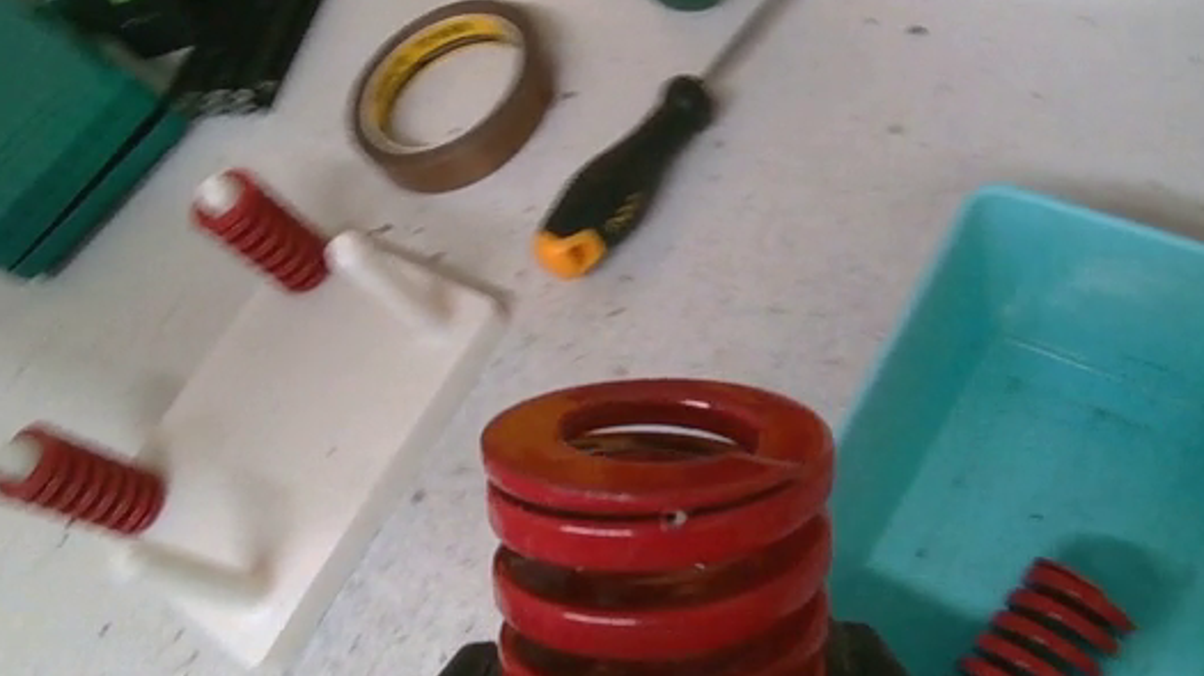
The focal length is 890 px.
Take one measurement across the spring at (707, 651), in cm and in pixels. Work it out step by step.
Real size ≈ 2.8 cm
Edge pixels: (501, 651), (824, 651)
Apparent size = 824 - 501 = 323 px
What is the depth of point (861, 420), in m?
0.225
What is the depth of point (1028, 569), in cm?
23.3
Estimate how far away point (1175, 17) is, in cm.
32.0
